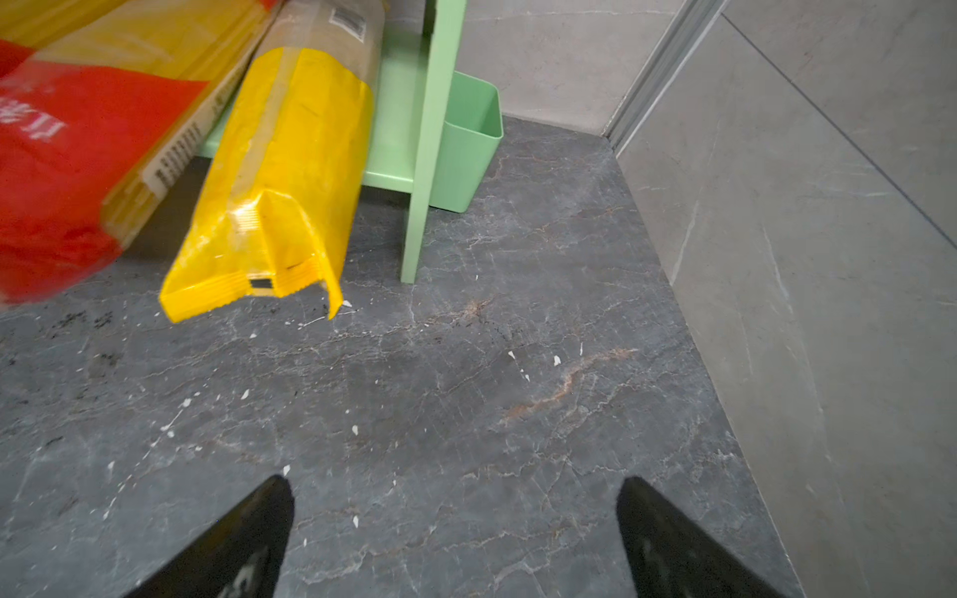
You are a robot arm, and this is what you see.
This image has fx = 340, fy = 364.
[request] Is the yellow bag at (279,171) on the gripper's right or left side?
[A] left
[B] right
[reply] [A] left
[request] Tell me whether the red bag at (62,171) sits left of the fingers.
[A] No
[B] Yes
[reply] [B] Yes
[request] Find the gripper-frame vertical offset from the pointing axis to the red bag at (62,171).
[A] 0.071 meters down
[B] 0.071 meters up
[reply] [B] 0.071 meters up
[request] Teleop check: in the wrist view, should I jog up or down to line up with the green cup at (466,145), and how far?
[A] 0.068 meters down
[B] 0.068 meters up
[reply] [B] 0.068 meters up
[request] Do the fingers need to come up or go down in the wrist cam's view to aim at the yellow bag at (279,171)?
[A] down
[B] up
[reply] [B] up
